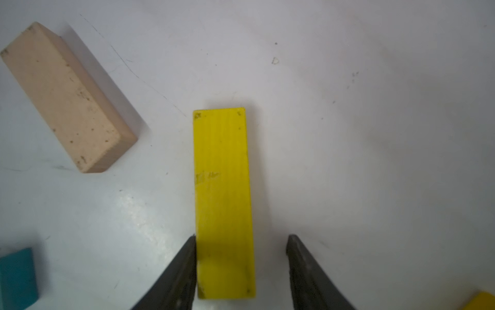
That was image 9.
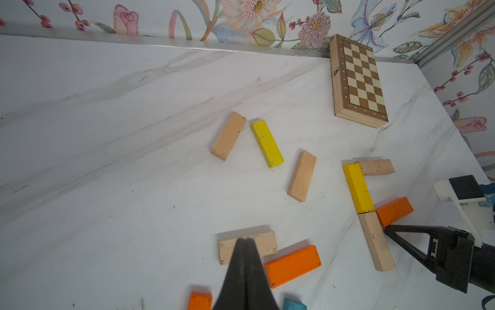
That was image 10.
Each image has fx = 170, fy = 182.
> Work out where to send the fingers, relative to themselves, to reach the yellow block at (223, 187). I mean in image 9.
left 1.0 centimetres, then up 3.2 centimetres, then forward 0.7 centimetres
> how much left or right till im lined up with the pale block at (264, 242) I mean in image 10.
right 3.0 centimetres
